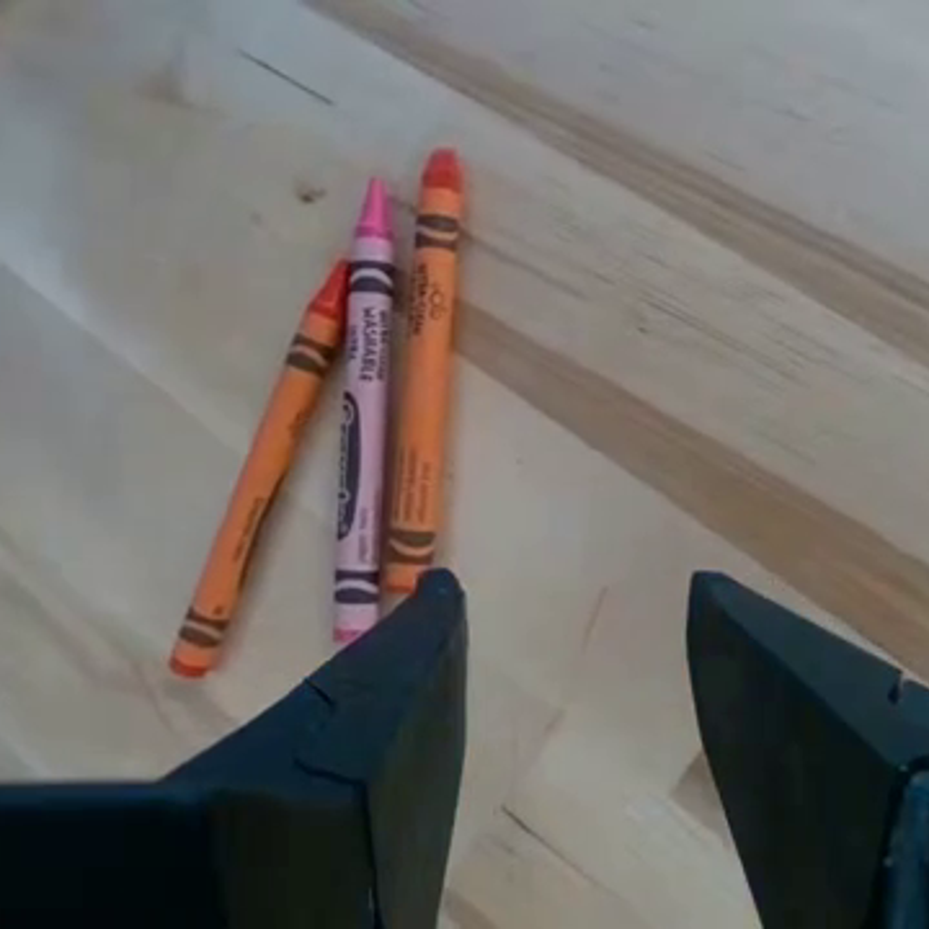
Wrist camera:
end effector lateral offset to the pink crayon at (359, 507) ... Left 4.1 cm
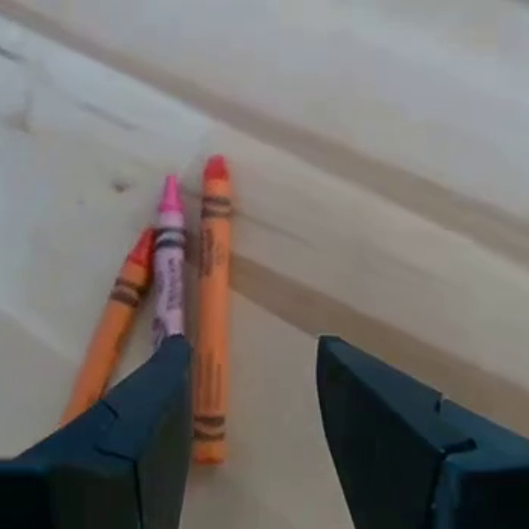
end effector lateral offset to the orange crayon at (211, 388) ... Left 1.2 cm
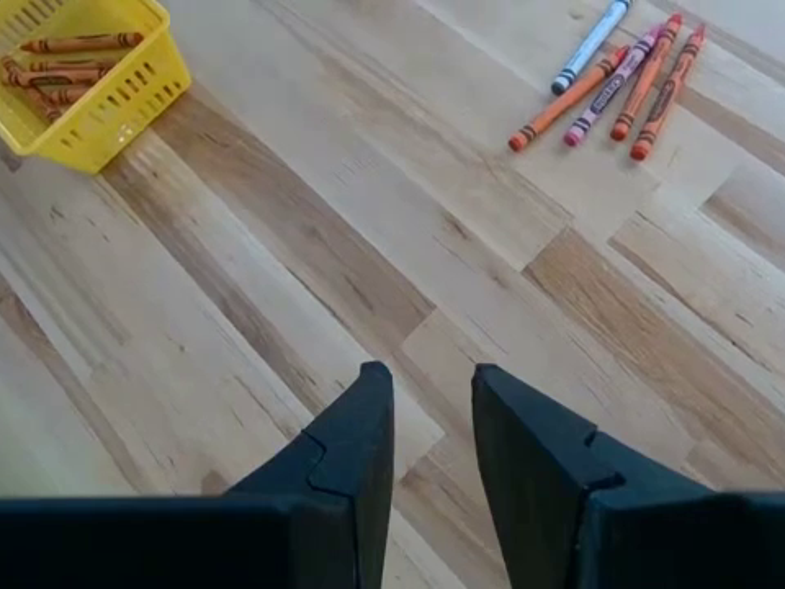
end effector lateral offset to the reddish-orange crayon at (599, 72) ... Right 10.9 cm
